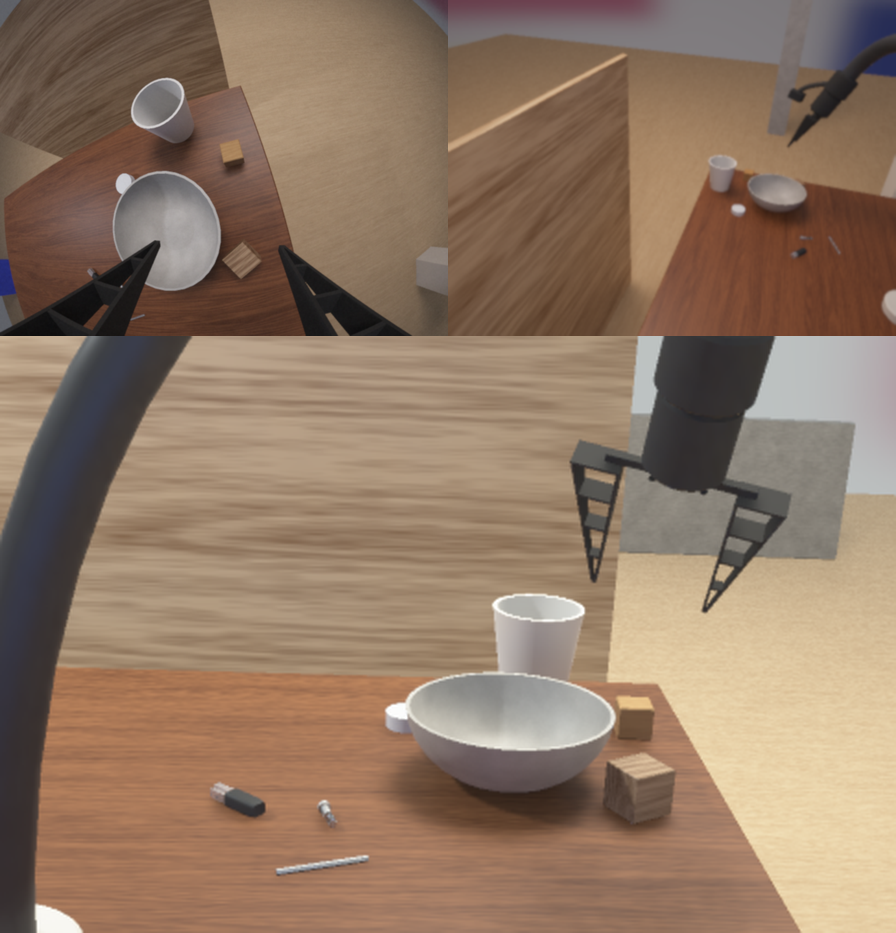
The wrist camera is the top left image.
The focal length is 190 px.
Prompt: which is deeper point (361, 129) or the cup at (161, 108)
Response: Point (361, 129)

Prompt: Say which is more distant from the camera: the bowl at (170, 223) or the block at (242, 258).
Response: The bowl

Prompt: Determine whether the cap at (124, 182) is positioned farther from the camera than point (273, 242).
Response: Yes

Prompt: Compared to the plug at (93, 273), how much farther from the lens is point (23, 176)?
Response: 102.9 centimetres

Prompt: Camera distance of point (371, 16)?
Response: 110.7 centimetres

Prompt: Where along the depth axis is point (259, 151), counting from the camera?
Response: 27.8 centimetres

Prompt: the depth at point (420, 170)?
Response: 75.3 centimetres

